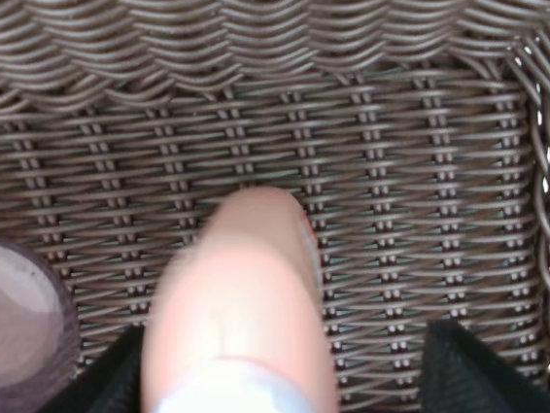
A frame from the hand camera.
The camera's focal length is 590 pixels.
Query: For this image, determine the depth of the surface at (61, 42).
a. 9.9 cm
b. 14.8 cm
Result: b
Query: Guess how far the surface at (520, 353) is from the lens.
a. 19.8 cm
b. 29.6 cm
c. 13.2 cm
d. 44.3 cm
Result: a
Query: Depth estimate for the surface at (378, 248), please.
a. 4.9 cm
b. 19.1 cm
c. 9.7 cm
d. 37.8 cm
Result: b
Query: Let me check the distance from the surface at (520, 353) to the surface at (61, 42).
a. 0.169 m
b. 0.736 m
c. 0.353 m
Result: a
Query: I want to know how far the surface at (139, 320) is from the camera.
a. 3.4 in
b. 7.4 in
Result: b
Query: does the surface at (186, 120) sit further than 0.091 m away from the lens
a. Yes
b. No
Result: a
